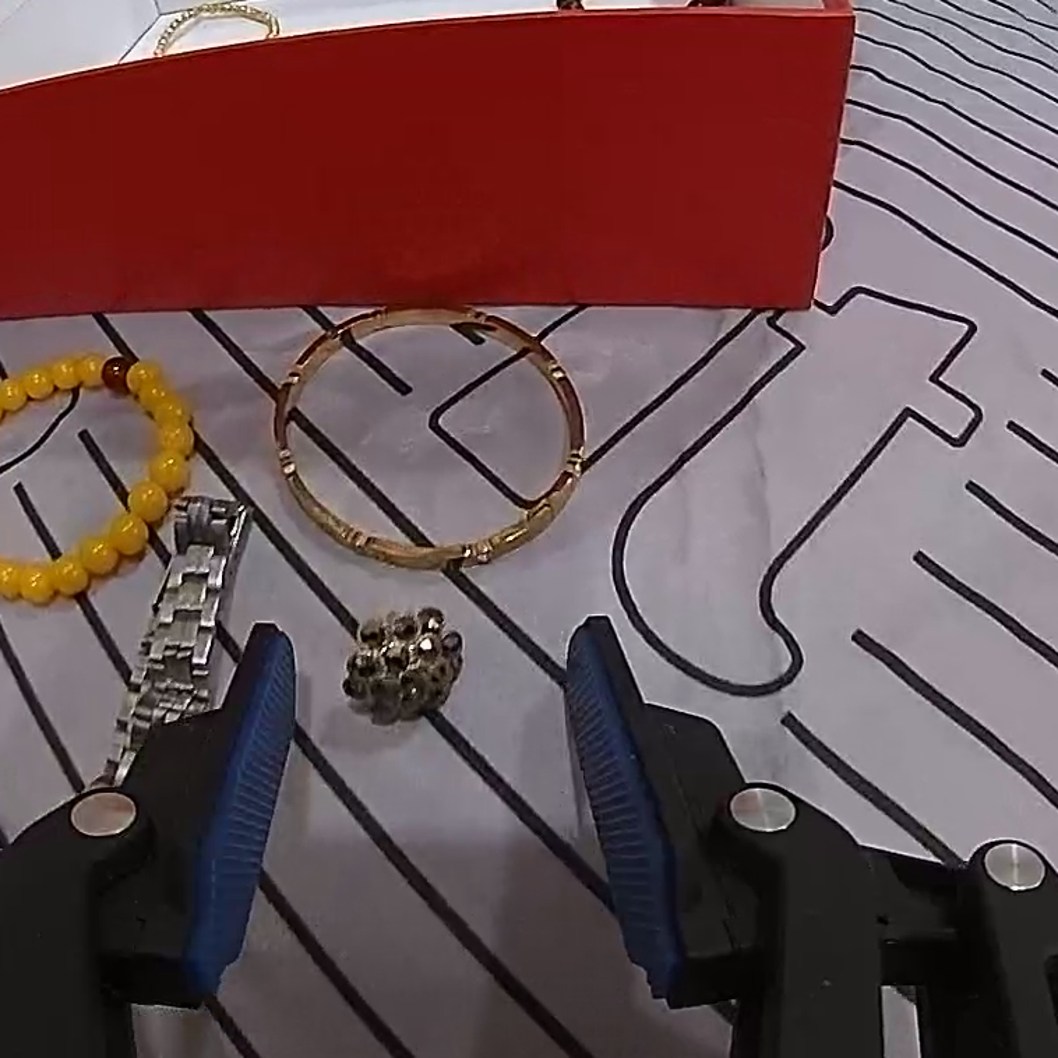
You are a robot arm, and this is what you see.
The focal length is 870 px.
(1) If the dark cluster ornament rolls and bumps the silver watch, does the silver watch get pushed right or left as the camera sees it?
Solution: Left
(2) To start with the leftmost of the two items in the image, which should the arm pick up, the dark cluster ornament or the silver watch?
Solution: The silver watch
